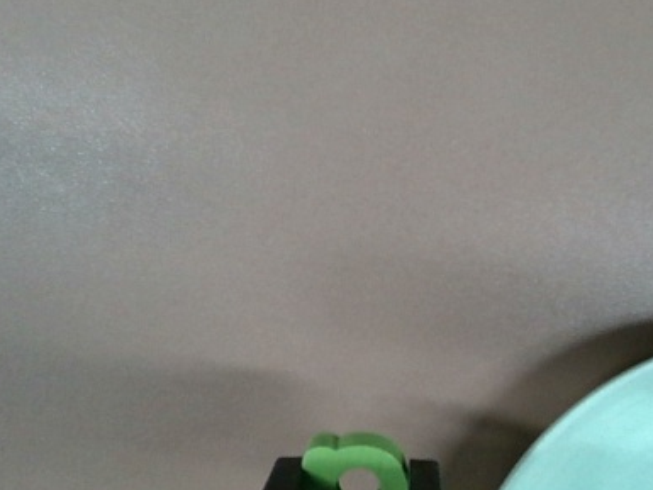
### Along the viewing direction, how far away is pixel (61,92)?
22.1 cm.

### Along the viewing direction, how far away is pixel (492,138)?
21.5 cm.

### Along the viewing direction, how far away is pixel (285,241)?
21.9 cm.

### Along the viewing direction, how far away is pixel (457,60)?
21.5 cm.

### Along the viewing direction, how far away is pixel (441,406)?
21.8 cm.

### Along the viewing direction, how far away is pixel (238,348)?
22.0 cm.

